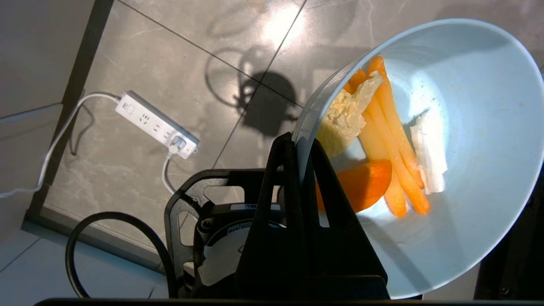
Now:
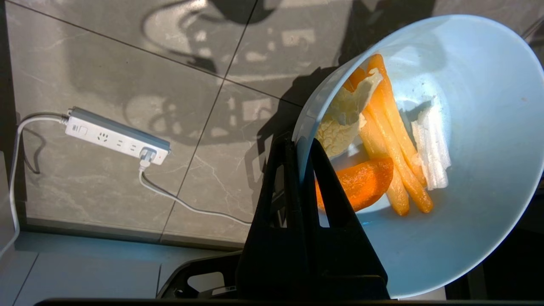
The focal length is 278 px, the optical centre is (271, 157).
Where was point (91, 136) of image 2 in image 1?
[135, 116]
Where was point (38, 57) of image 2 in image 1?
[119, 43]
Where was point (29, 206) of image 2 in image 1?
[50, 193]
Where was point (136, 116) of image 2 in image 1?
[177, 107]
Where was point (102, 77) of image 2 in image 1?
[160, 67]
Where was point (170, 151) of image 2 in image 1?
[197, 149]
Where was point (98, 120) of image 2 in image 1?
[145, 104]
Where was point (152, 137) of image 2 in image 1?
[185, 131]
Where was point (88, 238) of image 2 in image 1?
[89, 245]
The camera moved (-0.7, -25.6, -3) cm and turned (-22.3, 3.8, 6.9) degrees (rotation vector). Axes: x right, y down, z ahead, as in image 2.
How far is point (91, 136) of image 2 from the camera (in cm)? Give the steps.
Match in image 1: (135, 116)
Lens distortion: small
With the camera's turn undone = (135, 116) rotated by (22.3, -3.8, -6.9) degrees = (78, 10)
Shift in y = 10 - 136 = -126 px
Pixels from centre = 10 - 157 = -147 px
Depth = (focal length * move down - pixels from centre * move ahead) / shift = (278 * (-25.6) - (-147) * (-3)) / (-126) = (-7116.8 - 441) / (-126) = -7557.8 / (-126) = 60.0 cm
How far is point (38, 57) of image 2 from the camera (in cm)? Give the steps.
Match in image 1: (119, 43)
Lens distortion: small
With the camera's turn undone = (119, 43) rotated by (22.3, -3.8, -6.9) degrees = (20, -97)
Shift in y = -97 - 57 = -154 px
Pixels from centre = -97 - 157 = -254 px
Depth = (focal length * move down - pixels from centre * move ahead) / shift = (278 * (-25.6) - (-254) * (-3)) / (-154) = (-7116.8 - 762) / (-154) = -7878.8 / (-154) = 51.2 cm
